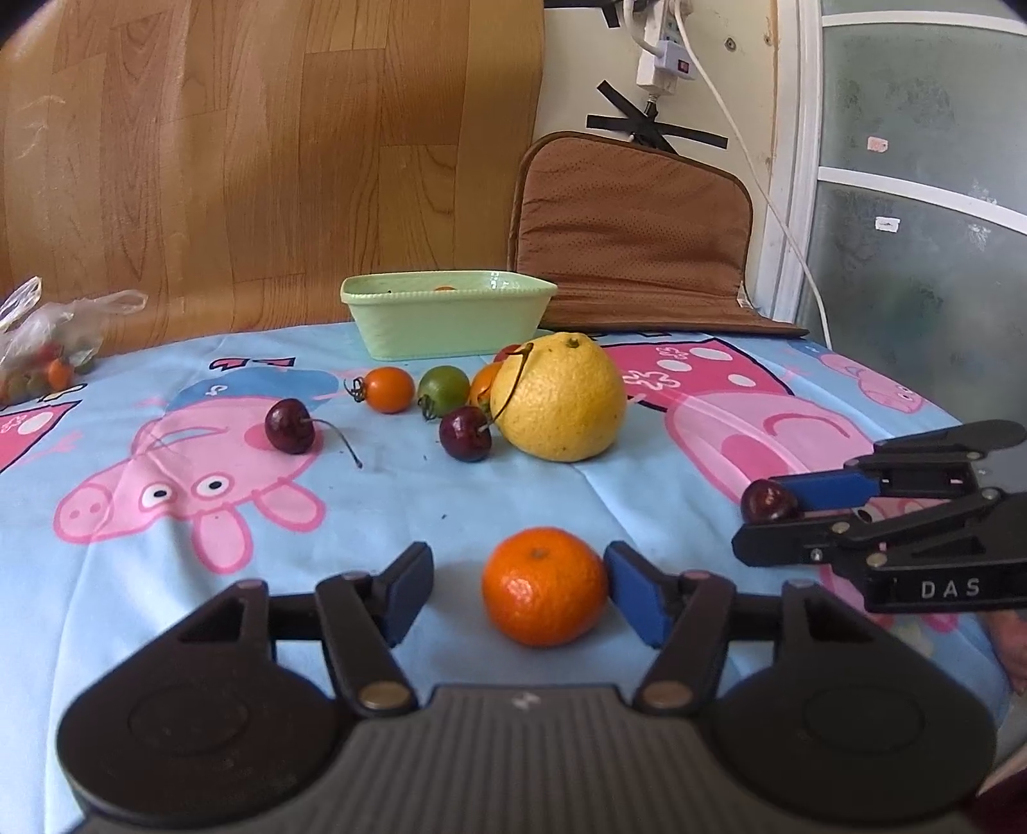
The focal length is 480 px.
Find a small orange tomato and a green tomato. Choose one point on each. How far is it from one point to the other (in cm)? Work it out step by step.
Small orange tomato: pixel (386, 389), depth: about 26.5 cm
Green tomato: pixel (443, 389), depth: about 26.2 cm
Difference across the image: about 3.4 cm
Depth difference = 26.5 - 26.2 = 0.3 cm
Distance = sqrt(difference across the image^2 + depth difference^2) = sqrt(3.4^2 + 0.3^2) = 3.4 cm
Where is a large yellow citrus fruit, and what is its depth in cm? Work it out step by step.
Pixel: (565, 409)
Edges: (509, 440), (611, 361)
Size in pixels = sqrt((611 - 509)^2 + (440 - 361)^2) = 129 px
True size: about 6.2 cm
Depth = focal length * true size / size in pixels = 480 * 6.2 / 129 = 23.1 cm
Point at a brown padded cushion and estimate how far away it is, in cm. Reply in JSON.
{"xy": [640, 235], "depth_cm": 58.2}
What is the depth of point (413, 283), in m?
0.473
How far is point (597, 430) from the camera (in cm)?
22.1
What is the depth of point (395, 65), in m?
0.385
